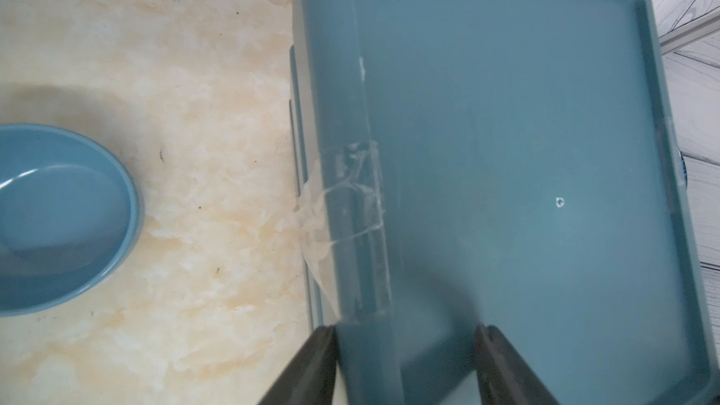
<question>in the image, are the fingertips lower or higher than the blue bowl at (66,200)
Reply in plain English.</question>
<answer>The fingertips are lower in the image.</answer>
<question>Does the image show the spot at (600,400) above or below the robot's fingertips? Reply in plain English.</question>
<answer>In the image, the spot at (600,400) is below the robot's fingertips.</answer>
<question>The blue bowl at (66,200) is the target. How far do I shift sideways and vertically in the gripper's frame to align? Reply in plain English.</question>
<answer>Go 25.2 cm left and 2.7 cm down.</answer>
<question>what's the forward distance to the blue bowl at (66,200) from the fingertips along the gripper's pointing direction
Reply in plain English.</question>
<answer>Approx. 11.8 cm.</answer>
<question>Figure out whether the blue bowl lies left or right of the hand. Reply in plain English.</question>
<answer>Looks like left.</answer>
